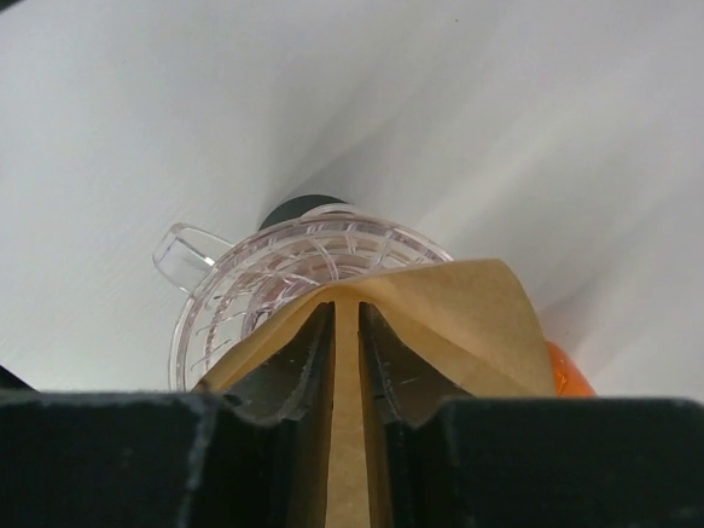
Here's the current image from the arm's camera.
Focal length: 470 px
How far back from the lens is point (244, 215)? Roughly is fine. about 34 cm
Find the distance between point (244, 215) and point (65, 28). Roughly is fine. about 16 cm
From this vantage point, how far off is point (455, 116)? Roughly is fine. about 34 cm
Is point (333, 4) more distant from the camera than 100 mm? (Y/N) Y
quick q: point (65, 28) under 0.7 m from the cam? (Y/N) Y
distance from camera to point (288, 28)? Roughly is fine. about 31 cm
